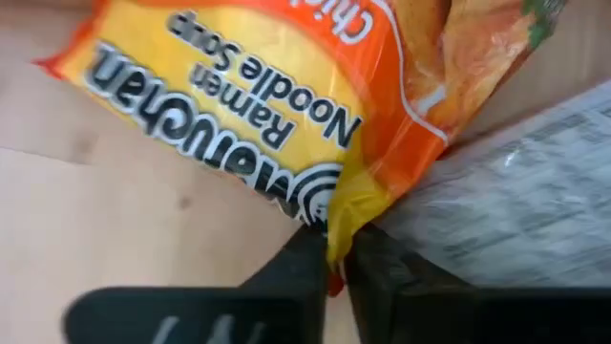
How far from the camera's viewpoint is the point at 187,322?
35mm

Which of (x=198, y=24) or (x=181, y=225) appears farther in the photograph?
(x=181, y=225)

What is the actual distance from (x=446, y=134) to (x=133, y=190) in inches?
4.76

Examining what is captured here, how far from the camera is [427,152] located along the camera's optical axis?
0.289 ft

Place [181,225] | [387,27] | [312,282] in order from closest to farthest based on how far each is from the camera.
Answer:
[312,282] < [387,27] < [181,225]

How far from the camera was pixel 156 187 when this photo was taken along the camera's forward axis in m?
0.128

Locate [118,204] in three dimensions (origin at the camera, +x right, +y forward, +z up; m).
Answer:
(-0.079, 0.128, -0.012)

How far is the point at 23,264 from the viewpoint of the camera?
12.9cm

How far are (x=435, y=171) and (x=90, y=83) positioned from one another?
11.2 cm

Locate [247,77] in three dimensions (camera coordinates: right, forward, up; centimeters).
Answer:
(-1.7, 8.9, 2.8)

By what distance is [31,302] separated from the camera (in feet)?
0.418

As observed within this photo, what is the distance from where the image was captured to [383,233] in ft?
0.279

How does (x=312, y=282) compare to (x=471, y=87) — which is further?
(x=471, y=87)

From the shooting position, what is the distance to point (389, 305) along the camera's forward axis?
6.1 cm

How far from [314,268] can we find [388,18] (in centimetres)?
6.9

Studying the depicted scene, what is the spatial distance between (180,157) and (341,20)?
0.083 metres

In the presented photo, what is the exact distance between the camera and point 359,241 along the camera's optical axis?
0.268 feet
